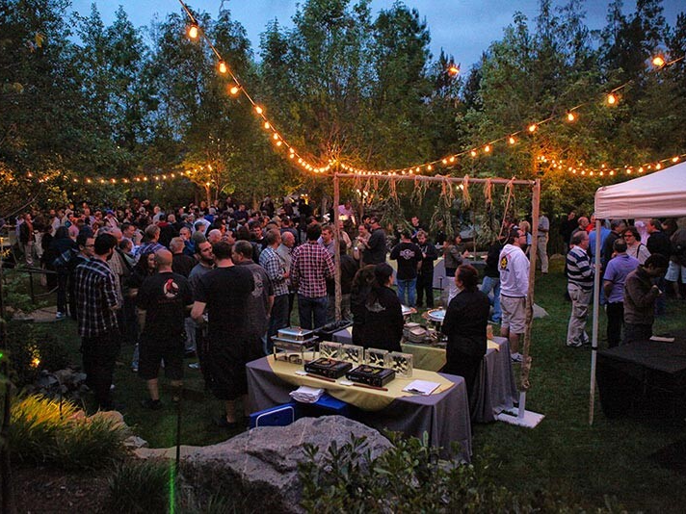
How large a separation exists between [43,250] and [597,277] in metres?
10.3

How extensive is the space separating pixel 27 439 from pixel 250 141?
70.4 feet

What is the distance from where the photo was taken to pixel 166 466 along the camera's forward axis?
126 inches

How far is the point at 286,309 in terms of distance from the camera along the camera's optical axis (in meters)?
7.26

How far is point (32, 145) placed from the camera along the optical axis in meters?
8.40

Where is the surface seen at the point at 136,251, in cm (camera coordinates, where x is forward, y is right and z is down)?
(821, -328, -8)

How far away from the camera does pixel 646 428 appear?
4.91 meters

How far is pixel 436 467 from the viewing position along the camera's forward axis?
237 cm

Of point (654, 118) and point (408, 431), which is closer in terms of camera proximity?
point (408, 431)

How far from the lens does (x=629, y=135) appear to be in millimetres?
17026

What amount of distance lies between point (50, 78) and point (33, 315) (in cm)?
446

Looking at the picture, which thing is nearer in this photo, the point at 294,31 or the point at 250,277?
the point at 250,277

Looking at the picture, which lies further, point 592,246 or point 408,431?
point 592,246

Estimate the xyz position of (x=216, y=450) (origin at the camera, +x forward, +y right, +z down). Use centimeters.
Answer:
(333, -82, 126)

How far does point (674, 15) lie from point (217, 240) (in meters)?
38.1

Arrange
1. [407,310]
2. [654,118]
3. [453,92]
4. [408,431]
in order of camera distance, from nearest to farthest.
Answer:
[408,431] → [407,310] → [654,118] → [453,92]

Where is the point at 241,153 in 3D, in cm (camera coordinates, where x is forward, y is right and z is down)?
(2374, -469, -479)

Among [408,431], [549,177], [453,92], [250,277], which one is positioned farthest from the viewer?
[453,92]

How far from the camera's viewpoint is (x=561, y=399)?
5702 mm

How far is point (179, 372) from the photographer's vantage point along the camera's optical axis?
538cm

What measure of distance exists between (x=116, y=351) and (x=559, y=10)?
1666cm

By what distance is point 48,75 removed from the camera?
32.3 feet

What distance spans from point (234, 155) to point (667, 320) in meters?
19.0
